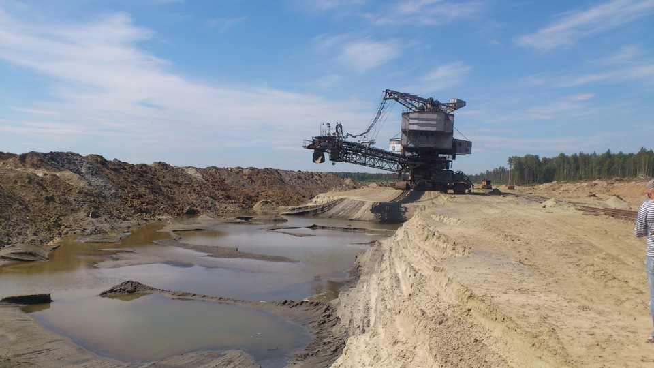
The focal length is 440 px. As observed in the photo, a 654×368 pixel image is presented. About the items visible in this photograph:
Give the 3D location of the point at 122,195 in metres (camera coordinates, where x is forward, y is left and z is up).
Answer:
(42.75, 19.96, -1.17)

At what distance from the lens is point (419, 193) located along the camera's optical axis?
40406 mm

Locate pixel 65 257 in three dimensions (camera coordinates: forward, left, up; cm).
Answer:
(2244, 1345, -379)

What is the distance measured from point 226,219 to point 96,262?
2180 centimetres

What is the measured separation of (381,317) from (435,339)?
11.4ft

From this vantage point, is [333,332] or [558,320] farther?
[333,332]

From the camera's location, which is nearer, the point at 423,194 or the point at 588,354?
the point at 588,354

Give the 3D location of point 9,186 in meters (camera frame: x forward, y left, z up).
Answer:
(31.41, 22.83, -0.17)

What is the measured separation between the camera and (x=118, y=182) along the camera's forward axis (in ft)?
150

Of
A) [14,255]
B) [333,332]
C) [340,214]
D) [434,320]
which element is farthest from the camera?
[340,214]

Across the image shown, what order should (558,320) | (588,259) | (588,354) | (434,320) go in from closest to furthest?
(588,354)
(558,320)
(434,320)
(588,259)

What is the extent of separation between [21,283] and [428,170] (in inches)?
1272

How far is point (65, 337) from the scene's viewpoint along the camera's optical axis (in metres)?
11.5

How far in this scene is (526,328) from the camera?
5.68 meters

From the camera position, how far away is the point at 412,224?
68.4 feet

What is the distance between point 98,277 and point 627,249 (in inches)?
740

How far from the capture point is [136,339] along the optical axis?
38.2 feet

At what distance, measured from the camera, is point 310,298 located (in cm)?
1573

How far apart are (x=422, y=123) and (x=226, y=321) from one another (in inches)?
1139

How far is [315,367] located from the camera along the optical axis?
9586 millimetres

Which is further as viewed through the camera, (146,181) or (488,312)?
(146,181)

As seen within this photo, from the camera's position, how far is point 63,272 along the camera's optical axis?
19.2m

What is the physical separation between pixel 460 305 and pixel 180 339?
7.82 meters
